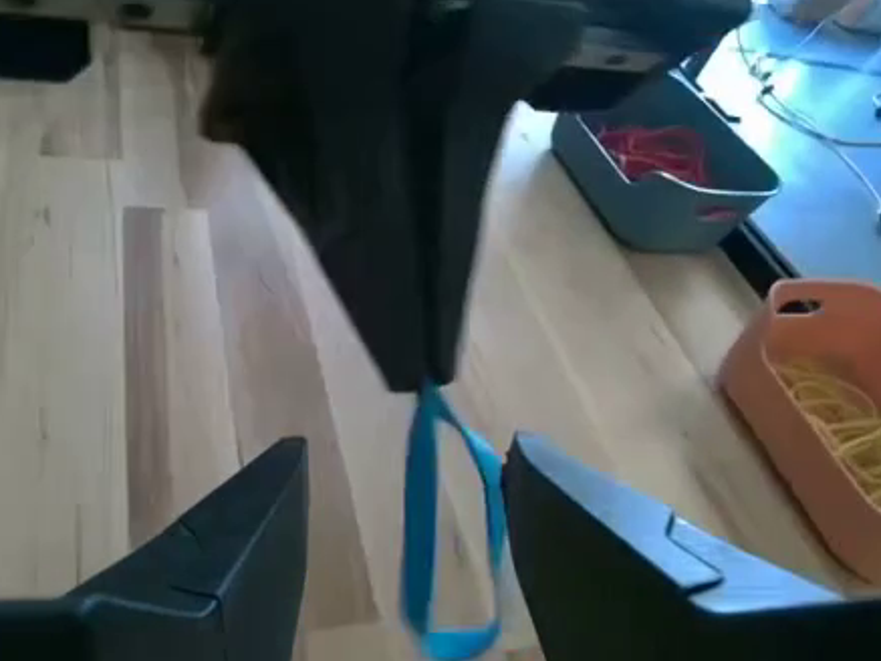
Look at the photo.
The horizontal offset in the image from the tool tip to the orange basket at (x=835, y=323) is 0.266 m to the right.
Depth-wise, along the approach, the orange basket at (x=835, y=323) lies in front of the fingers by 0.261 m.
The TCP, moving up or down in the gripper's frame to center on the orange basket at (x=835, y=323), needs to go 0.060 m down.
